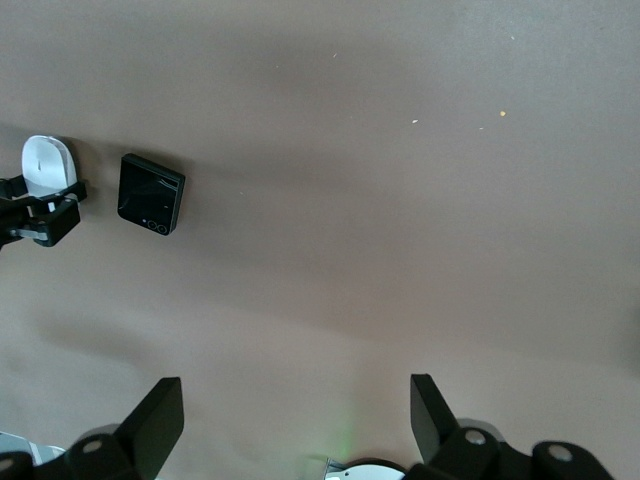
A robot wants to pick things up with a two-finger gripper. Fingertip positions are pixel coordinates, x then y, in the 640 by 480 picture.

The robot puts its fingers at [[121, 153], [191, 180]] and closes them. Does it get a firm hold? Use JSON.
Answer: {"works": true}

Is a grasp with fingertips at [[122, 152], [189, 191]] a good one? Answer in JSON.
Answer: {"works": true}

